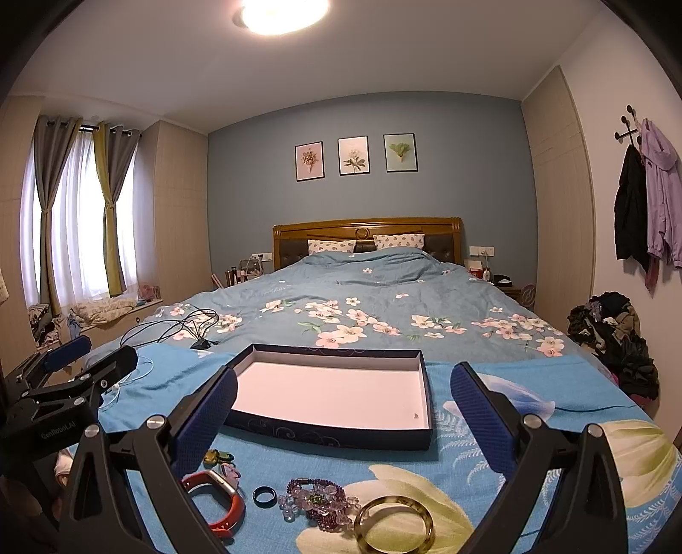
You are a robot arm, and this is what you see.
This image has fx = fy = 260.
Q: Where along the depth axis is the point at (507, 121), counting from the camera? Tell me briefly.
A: Depth: 5.9 feet.
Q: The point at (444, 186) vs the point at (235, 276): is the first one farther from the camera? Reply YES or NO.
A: NO
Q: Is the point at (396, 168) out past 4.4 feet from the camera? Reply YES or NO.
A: YES
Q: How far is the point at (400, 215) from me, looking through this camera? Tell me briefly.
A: Close to 7.5 feet.
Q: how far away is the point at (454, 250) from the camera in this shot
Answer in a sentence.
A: It's 7.1 feet away.
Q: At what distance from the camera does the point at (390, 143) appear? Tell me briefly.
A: About 7.1 feet from the camera.
